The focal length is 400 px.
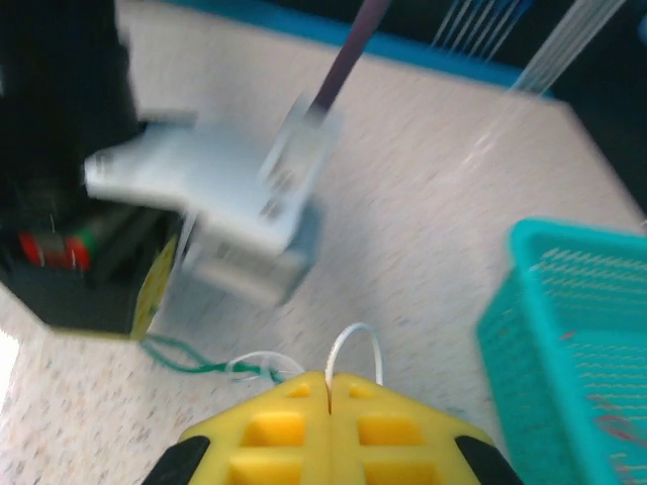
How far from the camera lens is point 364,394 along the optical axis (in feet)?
0.262

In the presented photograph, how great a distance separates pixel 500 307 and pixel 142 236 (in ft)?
0.806

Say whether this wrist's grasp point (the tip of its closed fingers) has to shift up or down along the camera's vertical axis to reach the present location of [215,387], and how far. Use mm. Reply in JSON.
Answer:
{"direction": "down", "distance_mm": 55}

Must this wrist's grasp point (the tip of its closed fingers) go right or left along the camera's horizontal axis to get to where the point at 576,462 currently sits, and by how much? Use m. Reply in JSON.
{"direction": "right", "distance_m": 0.121}

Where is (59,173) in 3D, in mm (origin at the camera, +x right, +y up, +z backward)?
(-83, 23, -122)

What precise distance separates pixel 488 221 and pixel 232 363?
1.009ft

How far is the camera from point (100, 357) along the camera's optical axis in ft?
0.785

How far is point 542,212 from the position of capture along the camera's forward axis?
46.6 centimetres

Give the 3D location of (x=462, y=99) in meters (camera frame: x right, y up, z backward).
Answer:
(0.195, 0.209, -0.559)

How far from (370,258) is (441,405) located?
130mm

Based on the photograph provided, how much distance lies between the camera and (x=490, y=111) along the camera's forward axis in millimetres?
565

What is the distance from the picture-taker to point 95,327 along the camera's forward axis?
162mm

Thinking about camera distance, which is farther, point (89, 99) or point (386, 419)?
point (89, 99)

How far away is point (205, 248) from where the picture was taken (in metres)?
0.137

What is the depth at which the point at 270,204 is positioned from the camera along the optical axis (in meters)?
0.132

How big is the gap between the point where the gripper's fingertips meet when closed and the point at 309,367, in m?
0.190

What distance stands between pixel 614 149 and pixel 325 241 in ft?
1.654

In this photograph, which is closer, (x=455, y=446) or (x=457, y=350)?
(x=455, y=446)

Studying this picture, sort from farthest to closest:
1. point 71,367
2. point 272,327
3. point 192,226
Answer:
point 272,327
point 71,367
point 192,226

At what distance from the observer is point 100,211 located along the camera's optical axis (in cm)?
12.7

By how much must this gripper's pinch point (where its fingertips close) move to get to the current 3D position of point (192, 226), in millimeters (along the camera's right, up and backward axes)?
(-46, 41, -40)

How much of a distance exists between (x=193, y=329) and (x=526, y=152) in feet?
1.592

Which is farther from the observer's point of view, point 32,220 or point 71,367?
point 71,367

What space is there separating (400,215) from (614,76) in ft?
1.526

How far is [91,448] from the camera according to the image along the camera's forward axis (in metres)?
0.214

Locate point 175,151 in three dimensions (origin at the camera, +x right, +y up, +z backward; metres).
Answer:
(-0.054, 0.035, -0.143)

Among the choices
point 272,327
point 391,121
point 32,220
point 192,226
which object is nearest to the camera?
point 32,220
